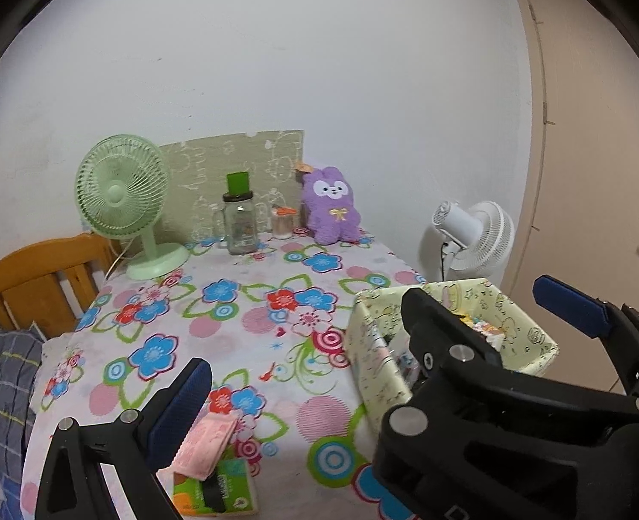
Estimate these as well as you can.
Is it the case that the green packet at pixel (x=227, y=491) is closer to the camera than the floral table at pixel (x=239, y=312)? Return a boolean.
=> true
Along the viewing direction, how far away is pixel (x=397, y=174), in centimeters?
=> Maybe 80.1 centimeters.
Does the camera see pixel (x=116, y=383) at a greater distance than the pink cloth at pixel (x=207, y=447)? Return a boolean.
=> true
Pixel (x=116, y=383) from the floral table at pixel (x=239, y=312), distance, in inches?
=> Looks like 9.1 inches.
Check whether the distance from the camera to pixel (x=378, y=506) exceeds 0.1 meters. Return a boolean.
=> true
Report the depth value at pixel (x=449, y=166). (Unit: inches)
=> Close to 33.0 inches.
